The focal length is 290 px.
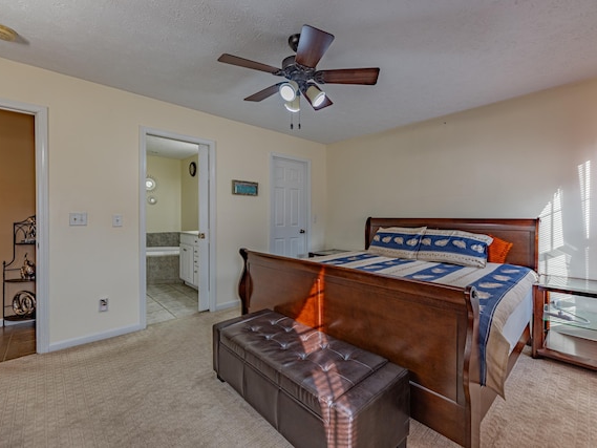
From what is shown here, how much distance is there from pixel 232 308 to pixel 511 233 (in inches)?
136

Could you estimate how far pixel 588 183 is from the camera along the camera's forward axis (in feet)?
8.34

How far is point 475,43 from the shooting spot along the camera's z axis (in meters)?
2.03

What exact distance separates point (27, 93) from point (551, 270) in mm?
5164

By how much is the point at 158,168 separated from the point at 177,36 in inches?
179

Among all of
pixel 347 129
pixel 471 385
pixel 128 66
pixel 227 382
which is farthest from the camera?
pixel 347 129

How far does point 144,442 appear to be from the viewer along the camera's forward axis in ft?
5.27

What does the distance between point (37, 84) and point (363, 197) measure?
12.9ft

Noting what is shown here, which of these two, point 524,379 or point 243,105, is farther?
point 243,105

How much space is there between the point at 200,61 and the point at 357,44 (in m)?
1.28

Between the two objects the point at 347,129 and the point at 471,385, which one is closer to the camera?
the point at 471,385

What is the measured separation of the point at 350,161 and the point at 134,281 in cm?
351

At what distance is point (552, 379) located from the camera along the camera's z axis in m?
2.09

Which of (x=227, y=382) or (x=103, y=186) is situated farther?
(x=103, y=186)

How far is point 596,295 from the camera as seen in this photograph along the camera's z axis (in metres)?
2.10

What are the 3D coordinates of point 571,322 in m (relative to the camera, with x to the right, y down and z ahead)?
(2.36, 0.85, 2.36)

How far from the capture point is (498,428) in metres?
1.62

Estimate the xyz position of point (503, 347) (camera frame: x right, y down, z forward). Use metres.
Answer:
(1.20, 0.73, 1.62)

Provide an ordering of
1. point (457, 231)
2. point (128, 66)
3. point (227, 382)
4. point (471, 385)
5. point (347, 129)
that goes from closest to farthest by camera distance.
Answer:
point (471, 385), point (227, 382), point (128, 66), point (457, 231), point (347, 129)

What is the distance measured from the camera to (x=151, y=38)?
2112 millimetres

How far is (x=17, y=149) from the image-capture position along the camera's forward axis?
3417mm

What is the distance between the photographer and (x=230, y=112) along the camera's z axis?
360cm

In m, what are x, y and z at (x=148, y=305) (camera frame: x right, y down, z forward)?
(-2.04, 1.12, 4.01)
